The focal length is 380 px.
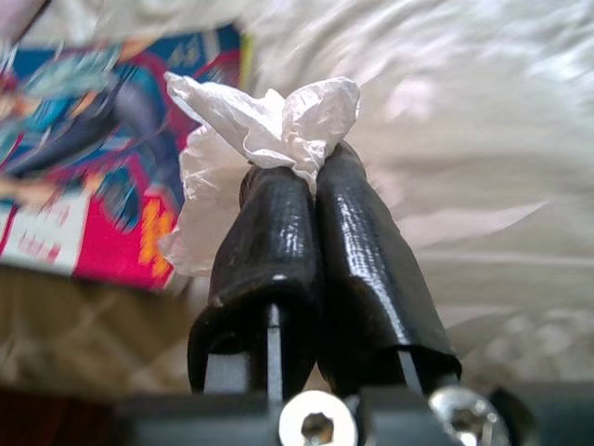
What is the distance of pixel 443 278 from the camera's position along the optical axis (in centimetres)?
14.6

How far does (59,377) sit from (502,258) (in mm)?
216

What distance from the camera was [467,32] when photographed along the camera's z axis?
0.20 m

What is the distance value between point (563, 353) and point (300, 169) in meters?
0.12

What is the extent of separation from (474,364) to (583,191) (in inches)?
3.30

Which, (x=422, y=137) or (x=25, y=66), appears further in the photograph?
(x=25, y=66)

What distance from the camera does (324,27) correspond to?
22.1cm

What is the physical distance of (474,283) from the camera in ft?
0.47

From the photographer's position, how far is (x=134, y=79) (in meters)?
0.22

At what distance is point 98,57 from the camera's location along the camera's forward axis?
233 millimetres

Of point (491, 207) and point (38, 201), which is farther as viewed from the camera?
point (38, 201)

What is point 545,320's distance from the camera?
0.14m

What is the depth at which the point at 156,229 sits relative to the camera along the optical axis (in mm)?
173

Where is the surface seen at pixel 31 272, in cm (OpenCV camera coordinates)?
(-13.1, 2.6, 18.4)

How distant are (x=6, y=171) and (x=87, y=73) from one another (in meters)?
0.07

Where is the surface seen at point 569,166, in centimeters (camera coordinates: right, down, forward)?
(11.6, -2.3, 15.5)

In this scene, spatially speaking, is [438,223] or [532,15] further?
[532,15]
